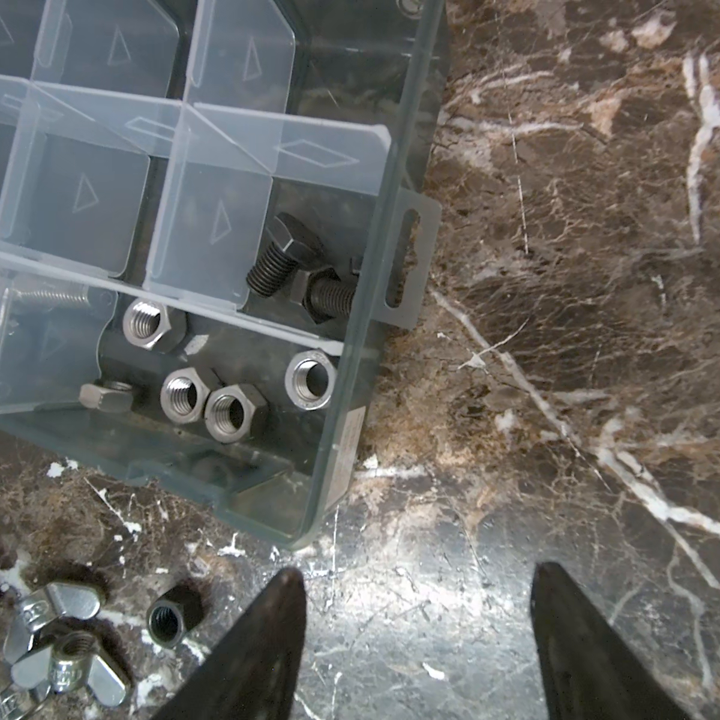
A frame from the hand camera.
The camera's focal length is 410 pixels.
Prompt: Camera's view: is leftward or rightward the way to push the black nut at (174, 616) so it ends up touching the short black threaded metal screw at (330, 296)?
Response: rightward

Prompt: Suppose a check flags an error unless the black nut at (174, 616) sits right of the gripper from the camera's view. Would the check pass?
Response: no

